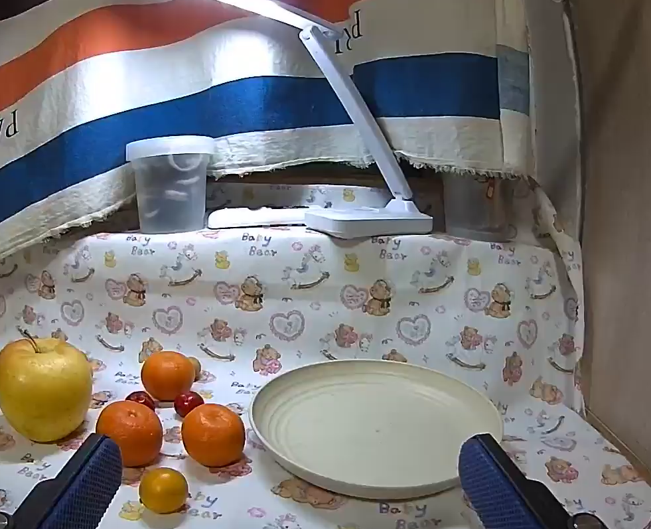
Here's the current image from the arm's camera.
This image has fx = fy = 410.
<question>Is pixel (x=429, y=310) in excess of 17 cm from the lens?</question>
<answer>Yes.</answer>
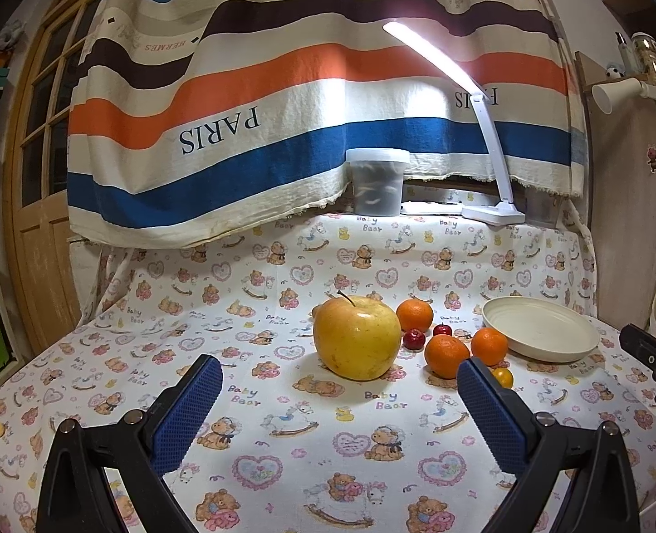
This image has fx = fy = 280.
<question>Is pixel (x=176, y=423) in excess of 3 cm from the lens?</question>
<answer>Yes.</answer>
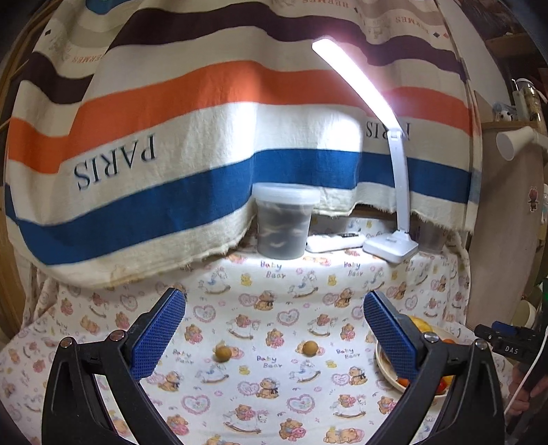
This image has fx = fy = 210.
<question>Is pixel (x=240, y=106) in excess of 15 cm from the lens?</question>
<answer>Yes.</answer>
